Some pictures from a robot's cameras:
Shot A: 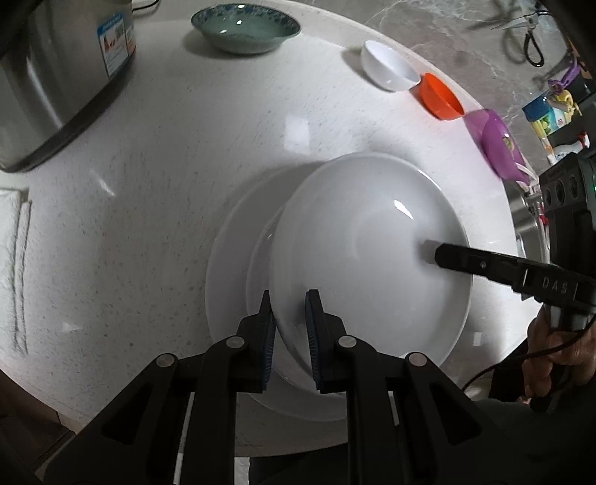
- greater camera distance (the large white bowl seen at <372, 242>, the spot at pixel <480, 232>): spot at pixel <480, 232>
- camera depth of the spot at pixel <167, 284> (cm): 14.3
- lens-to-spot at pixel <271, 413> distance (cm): 14.2
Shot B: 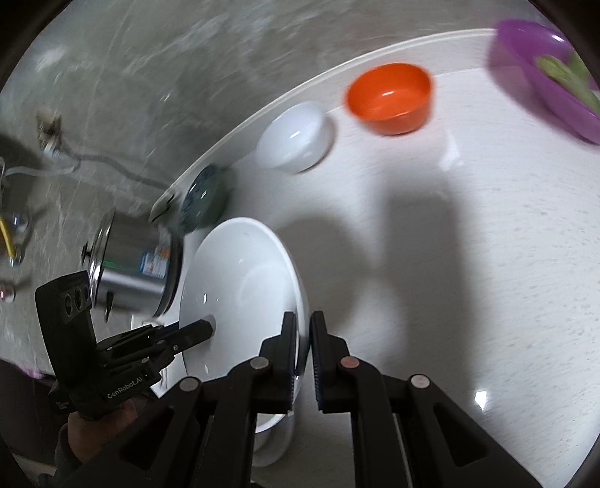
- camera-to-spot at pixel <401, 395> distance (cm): 6.1
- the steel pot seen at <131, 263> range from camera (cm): 37.4
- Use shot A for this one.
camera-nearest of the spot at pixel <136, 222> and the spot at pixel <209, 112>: spot at pixel <136, 222>
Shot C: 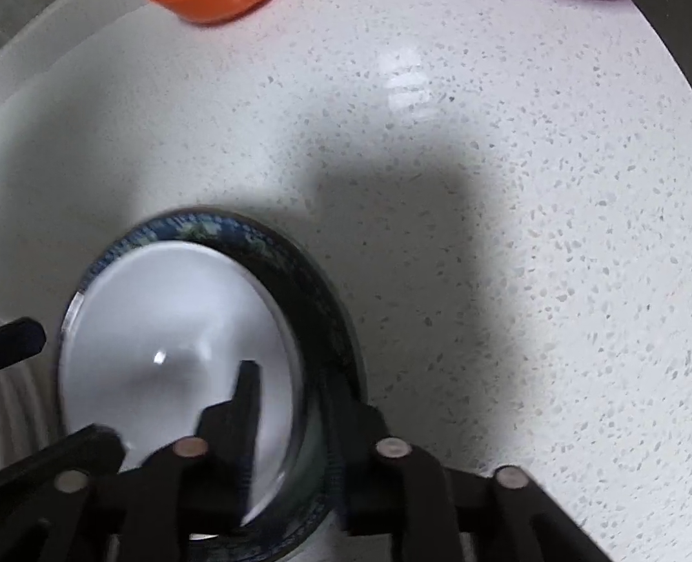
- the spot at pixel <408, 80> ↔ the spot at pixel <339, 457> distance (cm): 17.7
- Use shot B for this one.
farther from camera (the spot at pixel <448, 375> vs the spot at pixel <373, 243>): spot at pixel <373, 243>
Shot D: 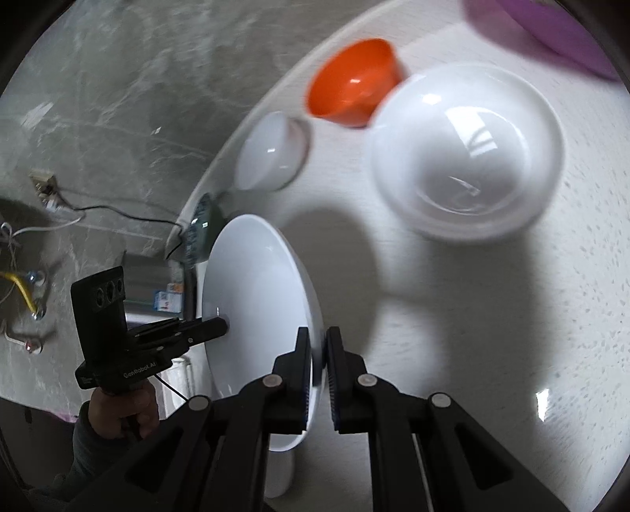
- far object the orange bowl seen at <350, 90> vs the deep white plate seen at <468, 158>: orange bowl
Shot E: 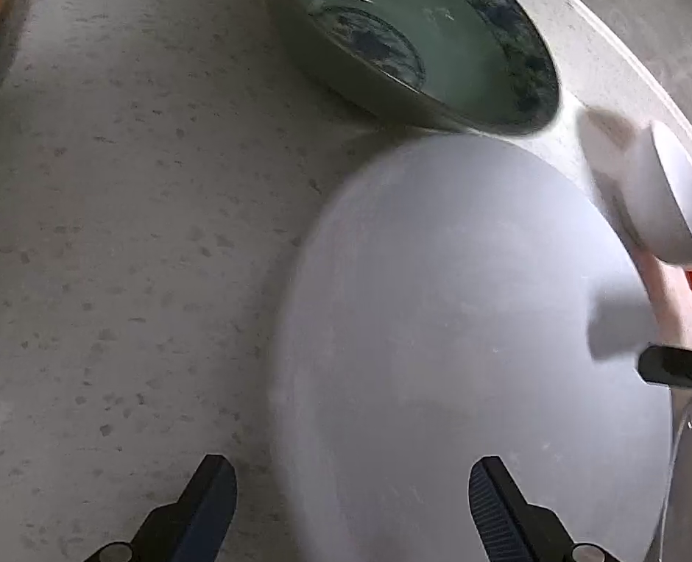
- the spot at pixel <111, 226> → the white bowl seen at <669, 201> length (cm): 25.5
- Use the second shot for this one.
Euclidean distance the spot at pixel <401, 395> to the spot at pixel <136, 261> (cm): 49.1
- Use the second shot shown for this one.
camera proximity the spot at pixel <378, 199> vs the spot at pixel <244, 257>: spot at pixel <244, 257>
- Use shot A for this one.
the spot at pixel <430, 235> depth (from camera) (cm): 15.1
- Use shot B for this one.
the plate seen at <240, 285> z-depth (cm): 18.4
